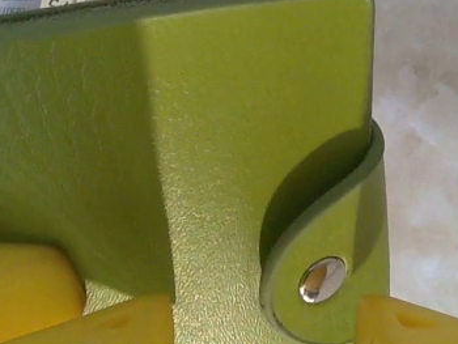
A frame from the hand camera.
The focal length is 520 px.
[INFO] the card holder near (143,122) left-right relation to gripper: left
